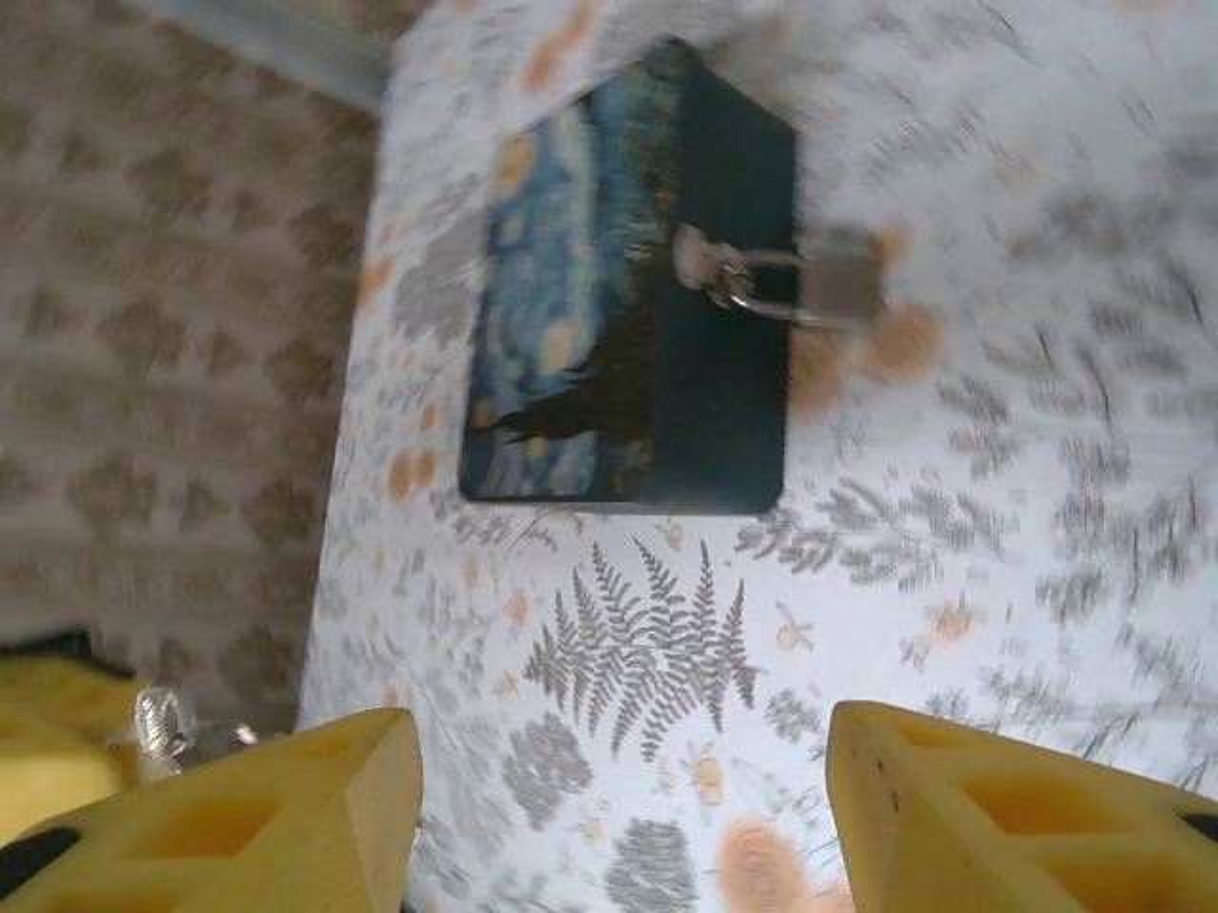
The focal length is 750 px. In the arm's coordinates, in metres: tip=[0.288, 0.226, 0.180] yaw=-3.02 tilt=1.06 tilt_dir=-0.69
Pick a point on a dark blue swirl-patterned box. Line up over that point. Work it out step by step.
Dark blue swirl-patterned box: at (628, 286)
Spot straight below the gripper: (1112, 676)
Gap right in the picture ≈ -0.108 m
Gap up in the picture ≈ 0.135 m
Picture right, in the arm's axes = (cos(yaw), sin(yaw)) = (cos(-3.02), sin(-3.02)) = (-0.993, -0.121)
Picture up, in the arm's axes = (-sin(yaw), cos(yaw)) = (0.121, -0.993)
Move = gap right * picture right + gap up * picture up = -0.108 * (-0.993, -0.121) + 0.135 * (0.121, -0.993) = (0.124, -0.121) m
Goal = tip + move = (0.288, 0.226) + (0.124, -0.121) = (0.412, 0.105) m
Length of the move = sqrt(0.124^2 + (-0.121)^2) = 0.173 m
Lined up already (within 0.02 m)? 0.173 >= 0.02, so no
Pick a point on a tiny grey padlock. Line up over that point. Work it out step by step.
Tiny grey padlock: at (840, 282)
Spot straight below the gripper: (1112, 676)
Gap right in the picture ≈ -0.060 m
Gap up in the picture ≈ 0.135 m
Picture right, in the arm's axes = (cos(yaw), sin(yaw)) = (cos(-3.02), sin(-3.02)) = (-0.993, -0.121)
Picture up, in the arm's axes = (-sin(yaw), cos(yaw)) = (0.121, -0.993)
Move = gap right * picture right + gap up * picture up = -0.060 * (-0.993, -0.121) + 0.135 * (0.121, -0.993) = (0.076, -0.127) m
Goal = tip + move = (0.288, 0.226) + (0.076, -0.127) = (0.364, 0.099) m
Length of the move = sqrt(0.076^2 + (-0.127)^2) = 0.148 m
Lined up already (within 0.02 m)? 0.148 >= 0.02, so no
